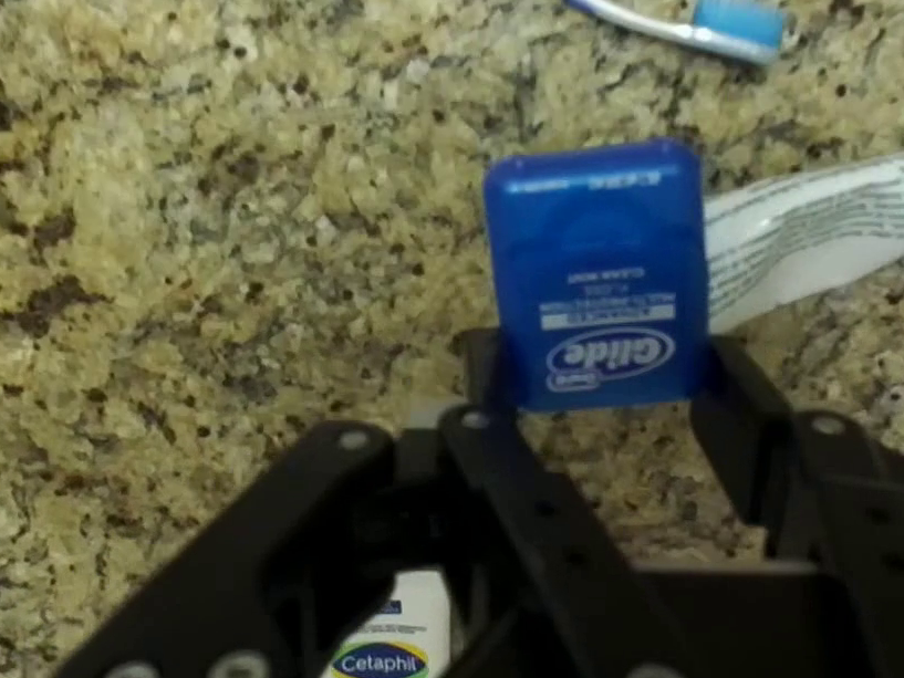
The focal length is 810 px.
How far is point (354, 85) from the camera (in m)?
0.231
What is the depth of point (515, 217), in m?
0.152
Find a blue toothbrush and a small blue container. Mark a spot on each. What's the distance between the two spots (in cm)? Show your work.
Blue toothbrush: pixel (736, 25), depth: about 21.8 cm
Small blue container: pixel (593, 208), depth: about 15.0 cm
Gap in the image plane: about 7.4 cm
Depth gap = 21.8 - 15.0 = 6.8 cm
Straight-line distance = sqrt(gap in the image plane^2 + depth gap^2) = sqrt(7.4^2 + 6.8^2) = 10.0 cm
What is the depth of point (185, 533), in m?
0.293
